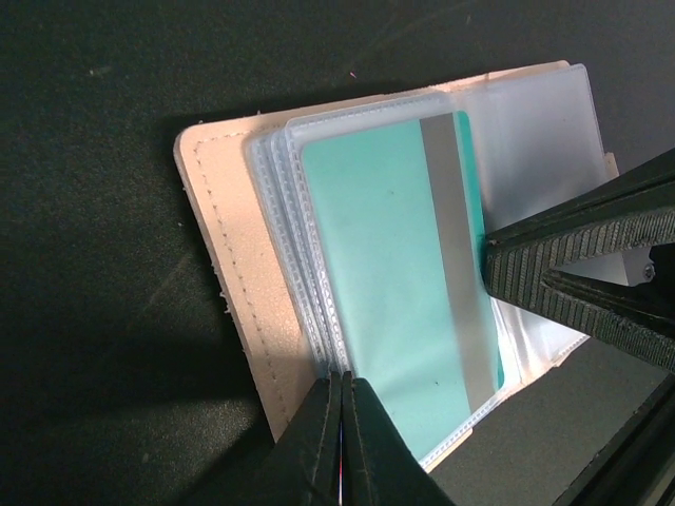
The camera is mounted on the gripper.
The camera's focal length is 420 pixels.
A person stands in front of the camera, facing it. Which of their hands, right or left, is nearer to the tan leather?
right
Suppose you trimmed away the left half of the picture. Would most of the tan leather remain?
no
